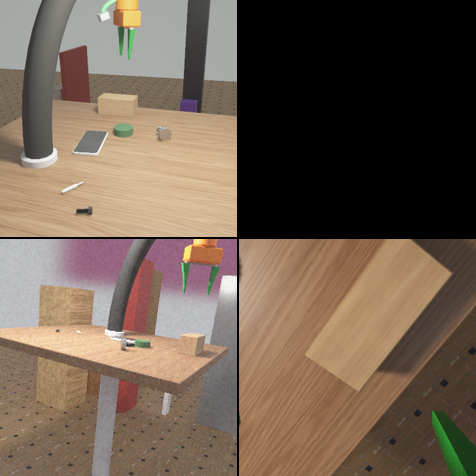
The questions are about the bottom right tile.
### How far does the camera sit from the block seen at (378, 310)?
around 25.4 cm

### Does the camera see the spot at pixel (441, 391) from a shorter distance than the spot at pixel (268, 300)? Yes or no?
no

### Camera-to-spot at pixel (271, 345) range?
around 32.9 cm

